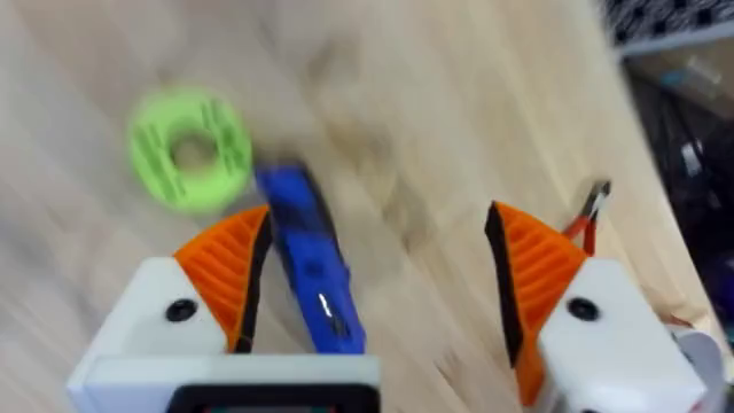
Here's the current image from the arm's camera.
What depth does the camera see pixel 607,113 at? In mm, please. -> 484 millimeters
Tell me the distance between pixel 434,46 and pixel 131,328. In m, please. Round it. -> 0.36 meters
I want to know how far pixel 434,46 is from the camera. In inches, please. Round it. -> 16 inches
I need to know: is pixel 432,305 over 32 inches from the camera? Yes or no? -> no
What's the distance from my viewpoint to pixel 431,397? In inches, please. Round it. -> 18 inches
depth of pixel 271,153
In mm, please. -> 368 millimeters
